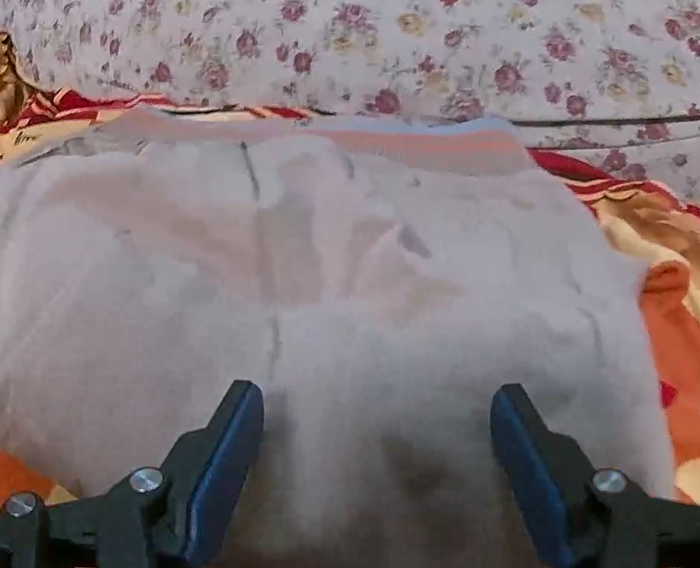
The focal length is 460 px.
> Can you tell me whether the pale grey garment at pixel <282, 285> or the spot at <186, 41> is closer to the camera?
The pale grey garment at pixel <282, 285> is closer to the camera.
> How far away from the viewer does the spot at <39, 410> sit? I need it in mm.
I'd estimate 127 millimetres.
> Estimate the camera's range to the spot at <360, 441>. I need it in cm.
12.6 centimetres.
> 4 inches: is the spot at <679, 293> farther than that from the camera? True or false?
true
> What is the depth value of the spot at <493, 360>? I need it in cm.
I'd estimate 13.8 centimetres.
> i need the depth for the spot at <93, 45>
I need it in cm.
That's 45.9 centimetres.
